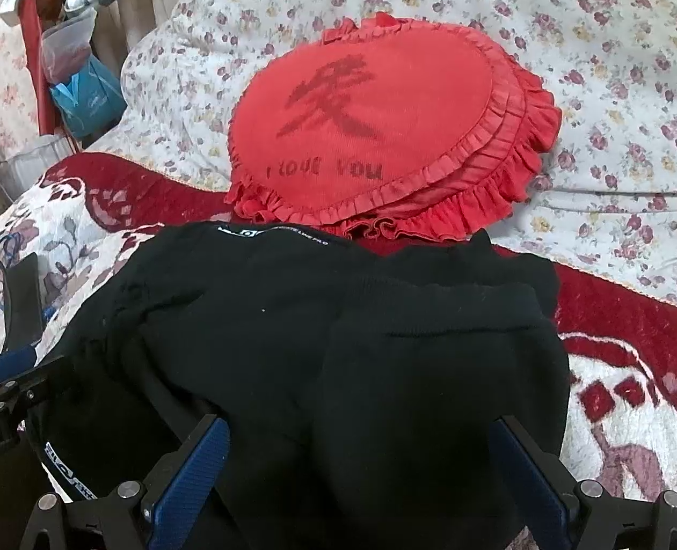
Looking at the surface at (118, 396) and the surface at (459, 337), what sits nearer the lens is the surface at (459, 337).
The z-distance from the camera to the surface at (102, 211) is 43.7 cm.
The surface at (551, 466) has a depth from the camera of 6.6 cm.
